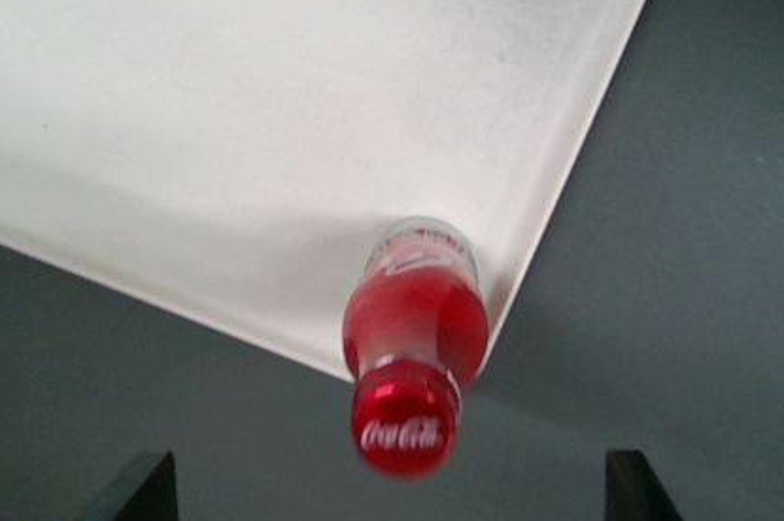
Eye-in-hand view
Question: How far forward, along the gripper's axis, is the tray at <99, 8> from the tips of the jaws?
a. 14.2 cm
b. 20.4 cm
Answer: b

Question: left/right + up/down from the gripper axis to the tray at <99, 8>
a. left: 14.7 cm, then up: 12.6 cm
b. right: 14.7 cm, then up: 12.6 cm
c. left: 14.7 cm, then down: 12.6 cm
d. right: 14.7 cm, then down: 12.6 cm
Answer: a

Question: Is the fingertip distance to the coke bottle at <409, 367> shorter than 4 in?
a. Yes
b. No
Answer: a

